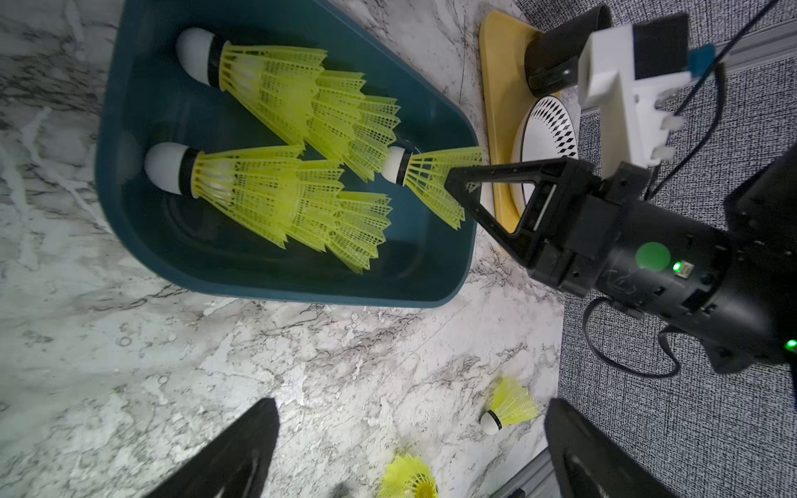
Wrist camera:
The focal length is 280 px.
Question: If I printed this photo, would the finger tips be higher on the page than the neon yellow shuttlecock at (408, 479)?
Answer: yes

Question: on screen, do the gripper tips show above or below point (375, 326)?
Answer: below

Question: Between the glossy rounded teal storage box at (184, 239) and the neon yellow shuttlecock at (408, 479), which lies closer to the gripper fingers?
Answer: glossy rounded teal storage box

